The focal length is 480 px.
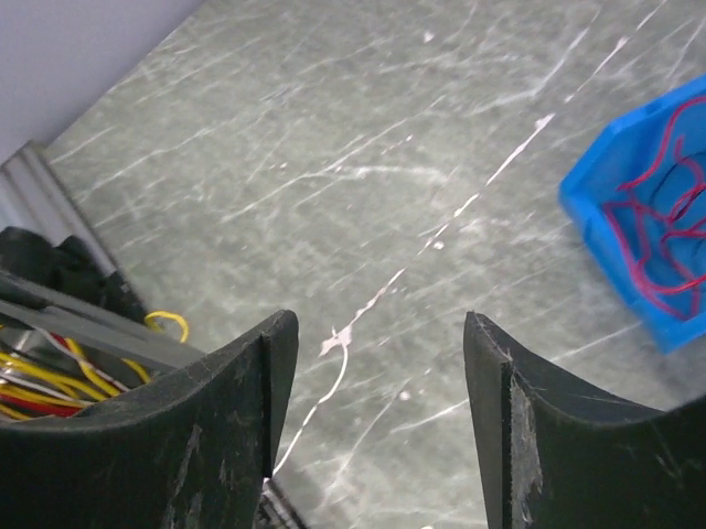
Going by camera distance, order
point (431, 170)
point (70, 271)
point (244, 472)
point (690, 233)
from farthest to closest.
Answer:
1. point (70, 271)
2. point (431, 170)
3. point (690, 233)
4. point (244, 472)

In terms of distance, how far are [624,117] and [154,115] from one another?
558mm

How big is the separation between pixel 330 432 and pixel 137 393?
0.365 metres

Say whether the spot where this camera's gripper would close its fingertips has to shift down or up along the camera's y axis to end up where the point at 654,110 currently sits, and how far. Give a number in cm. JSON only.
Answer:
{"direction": "up", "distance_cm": 12.6}

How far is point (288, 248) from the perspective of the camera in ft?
1.662

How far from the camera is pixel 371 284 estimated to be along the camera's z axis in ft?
1.514

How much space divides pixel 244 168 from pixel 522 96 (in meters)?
0.317

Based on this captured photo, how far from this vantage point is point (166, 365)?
22.2 centimetres

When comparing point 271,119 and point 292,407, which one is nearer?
point 292,407

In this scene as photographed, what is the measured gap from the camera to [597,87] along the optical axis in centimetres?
45.3

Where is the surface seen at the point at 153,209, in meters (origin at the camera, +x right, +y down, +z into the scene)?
(-0.232, -0.064, 0.585)

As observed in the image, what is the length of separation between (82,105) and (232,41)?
23.9 cm

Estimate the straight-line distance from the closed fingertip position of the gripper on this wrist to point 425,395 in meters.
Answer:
0.283

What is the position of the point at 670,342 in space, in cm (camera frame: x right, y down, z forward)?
(22.1, 5.4, 31.2)

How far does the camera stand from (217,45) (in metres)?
0.651

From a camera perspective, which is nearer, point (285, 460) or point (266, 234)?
point (285, 460)

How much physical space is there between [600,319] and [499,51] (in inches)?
12.13

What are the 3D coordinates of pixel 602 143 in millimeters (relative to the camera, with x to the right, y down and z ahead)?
(181, -88, 329)

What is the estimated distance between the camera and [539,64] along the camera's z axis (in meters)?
0.483

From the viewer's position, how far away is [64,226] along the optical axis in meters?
0.620

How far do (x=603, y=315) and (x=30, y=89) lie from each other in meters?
0.732

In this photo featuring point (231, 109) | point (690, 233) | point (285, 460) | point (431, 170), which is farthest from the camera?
point (231, 109)

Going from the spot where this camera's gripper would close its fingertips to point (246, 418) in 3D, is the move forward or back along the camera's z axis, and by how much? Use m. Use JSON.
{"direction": "back", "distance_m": 0.049}

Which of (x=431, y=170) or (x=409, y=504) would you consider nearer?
(x=409, y=504)

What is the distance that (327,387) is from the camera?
17.41 inches

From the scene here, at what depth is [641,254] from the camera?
0.384m

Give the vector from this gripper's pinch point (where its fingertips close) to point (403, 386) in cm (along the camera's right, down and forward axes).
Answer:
(3.6, 8.9, 27.0)
